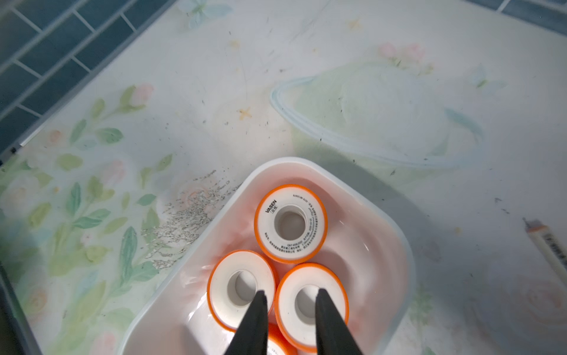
forward gap from the gripper tips along the tool axis to the labelled spool at pixel 290,218:
0.119 m
hand lateral shift for the labelled spool at pixel 290,218:
0.003 m to the right
